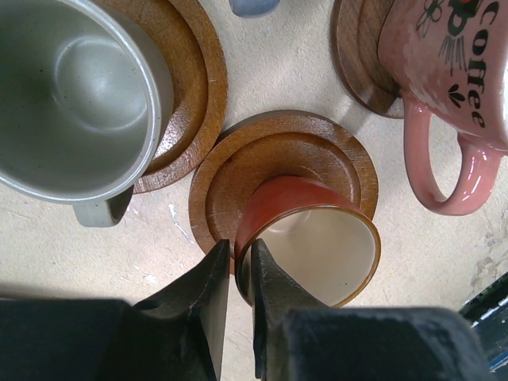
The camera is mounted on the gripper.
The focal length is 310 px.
Question: For alignment with the small copper-orange ceramic cup at pixel (316,234), would you move the gripper left or right? Answer in a sentence.
Answer: To bring the tool in line with the small copper-orange ceramic cup at pixel (316,234), nudge it right.

Question: Distance, please: fingertips to the grey-green cup at pixel (87,86). Answer in a sentence.
Answer: The grey-green cup at pixel (87,86) lies roughly 10.0 cm from the fingertips.

Question: Is my hand nearer to the round grooved wooden coaster at pixel (178,25) or to the dark brown grooved wooden coaster at pixel (275,143)? Answer in a sentence.
Answer: Of the round grooved wooden coaster at pixel (178,25) and the dark brown grooved wooden coaster at pixel (275,143), the manipulator's fingertips sit nearer to the dark brown grooved wooden coaster.

Question: the depth at the small copper-orange ceramic cup at pixel (316,234)? Answer in a sentence.
Answer: The z-distance from the camera to the small copper-orange ceramic cup at pixel (316,234) is 17.3 cm.

